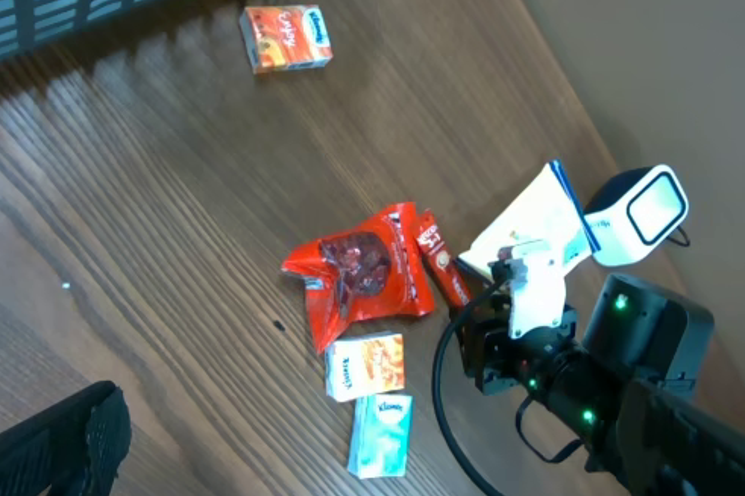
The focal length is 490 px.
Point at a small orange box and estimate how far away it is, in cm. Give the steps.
Pixel: (284, 29)
Endpoints: (245, 41), (326, 32)
Size in pixels = sqrt((326 - 245)**2 + (41 - 32)**2) = 81 px
Actual size ~ 7.5 cm
Depth = focal length * actual size / size in pixels = 490 * 7.5 / 81 = 45.4 cm
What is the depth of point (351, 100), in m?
0.497
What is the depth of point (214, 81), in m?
0.427
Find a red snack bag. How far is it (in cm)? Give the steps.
Pixel: (358, 267)
Endpoints: (346, 231), (377, 315)
Size in pixels = sqrt((377 - 346)**2 + (315 - 231)**2) = 90 px
Actual size ~ 8.5 cm
Depth = focal length * actual size / size in pixels = 490 * 8.5 / 90 = 46.3 cm
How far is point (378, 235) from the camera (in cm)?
45.3
